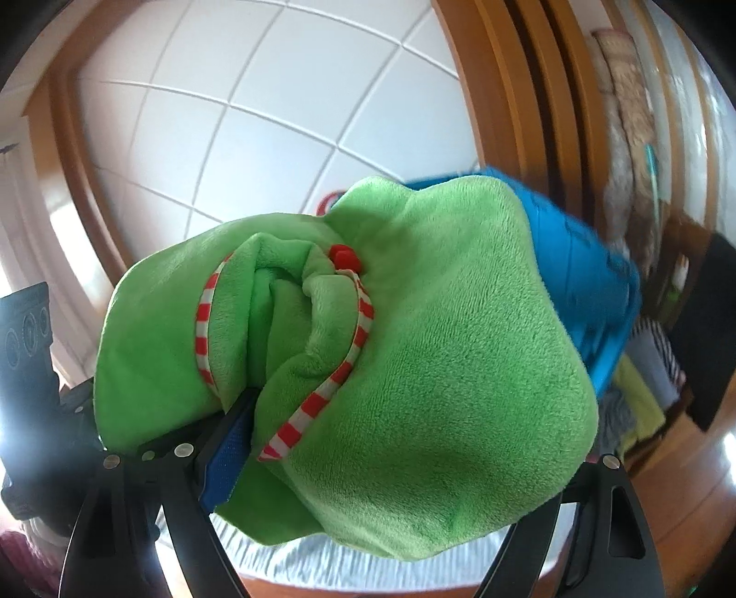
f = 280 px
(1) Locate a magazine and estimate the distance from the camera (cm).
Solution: not in frame
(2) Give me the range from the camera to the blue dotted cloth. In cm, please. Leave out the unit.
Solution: no blue dotted cloth in view
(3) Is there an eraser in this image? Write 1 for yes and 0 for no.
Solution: 0
